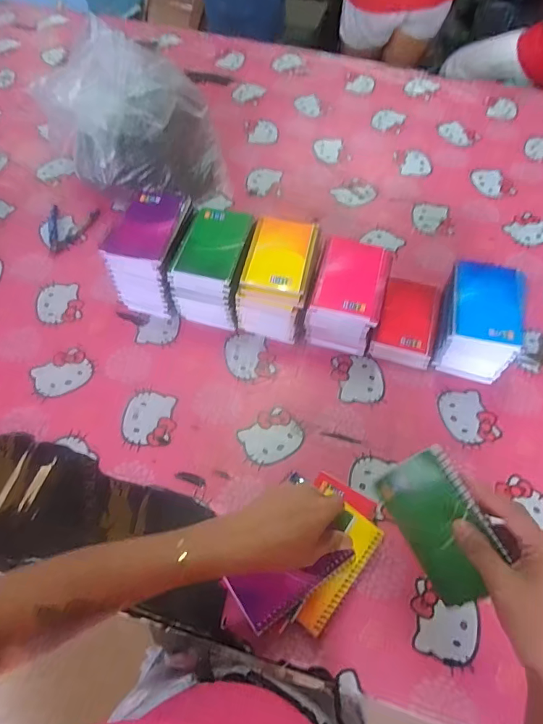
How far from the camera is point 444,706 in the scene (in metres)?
0.455

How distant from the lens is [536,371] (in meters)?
0.653

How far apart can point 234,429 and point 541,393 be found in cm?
44.1

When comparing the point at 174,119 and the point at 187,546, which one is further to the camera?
the point at 174,119

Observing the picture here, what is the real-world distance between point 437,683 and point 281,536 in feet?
0.818

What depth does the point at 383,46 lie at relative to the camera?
1705mm

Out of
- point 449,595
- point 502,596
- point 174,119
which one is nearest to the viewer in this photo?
point 502,596

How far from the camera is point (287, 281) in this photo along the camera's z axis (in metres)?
0.605

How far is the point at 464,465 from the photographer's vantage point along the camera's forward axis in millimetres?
579

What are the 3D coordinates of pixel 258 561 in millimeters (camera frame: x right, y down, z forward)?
(-11, 176, 390)

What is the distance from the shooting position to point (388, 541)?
526 mm

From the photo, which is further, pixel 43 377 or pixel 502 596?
pixel 43 377

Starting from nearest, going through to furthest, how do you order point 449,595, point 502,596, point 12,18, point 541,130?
point 502,596, point 449,595, point 541,130, point 12,18

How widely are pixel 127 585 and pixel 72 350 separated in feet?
1.352

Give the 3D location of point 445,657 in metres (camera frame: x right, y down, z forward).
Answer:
(0.188, 0.318, 0.475)

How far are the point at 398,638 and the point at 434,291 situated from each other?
46.4 centimetres

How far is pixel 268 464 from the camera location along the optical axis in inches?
22.77

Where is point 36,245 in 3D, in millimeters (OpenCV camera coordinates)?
(-414, -206, 777)

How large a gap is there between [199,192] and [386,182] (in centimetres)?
36.8

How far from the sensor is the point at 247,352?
2.178ft

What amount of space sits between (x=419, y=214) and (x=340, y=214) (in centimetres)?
14.7

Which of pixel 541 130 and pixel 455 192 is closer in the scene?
pixel 455 192

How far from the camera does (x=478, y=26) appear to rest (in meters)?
2.133
